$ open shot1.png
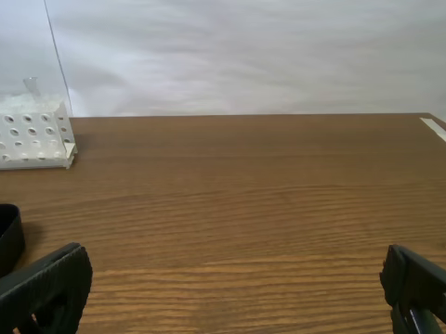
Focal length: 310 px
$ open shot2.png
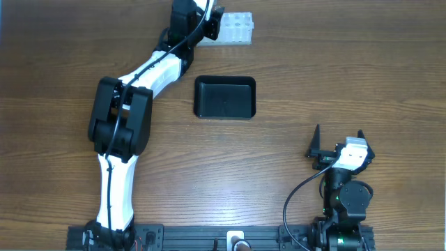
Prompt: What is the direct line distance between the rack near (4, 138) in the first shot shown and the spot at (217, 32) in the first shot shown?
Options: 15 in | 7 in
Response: 15 in

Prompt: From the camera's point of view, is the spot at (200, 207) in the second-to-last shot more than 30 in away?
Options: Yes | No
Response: No

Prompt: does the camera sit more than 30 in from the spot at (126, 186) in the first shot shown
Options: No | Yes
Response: No

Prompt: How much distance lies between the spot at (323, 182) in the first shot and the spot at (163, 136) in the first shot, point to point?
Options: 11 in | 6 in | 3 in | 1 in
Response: 11 in

